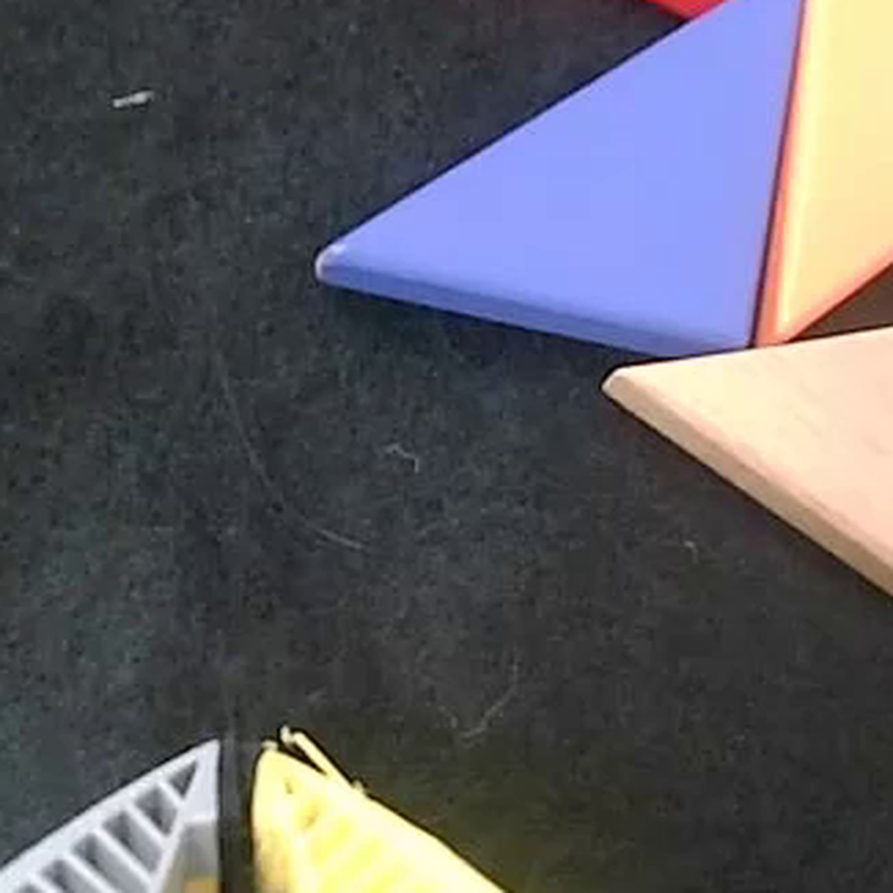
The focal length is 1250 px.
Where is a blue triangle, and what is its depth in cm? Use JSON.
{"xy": [611, 223], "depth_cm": 13.6}
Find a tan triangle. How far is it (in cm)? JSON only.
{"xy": [831, 430], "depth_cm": 13.5}
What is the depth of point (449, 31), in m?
0.147
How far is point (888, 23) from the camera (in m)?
0.140
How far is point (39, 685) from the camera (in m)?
0.137
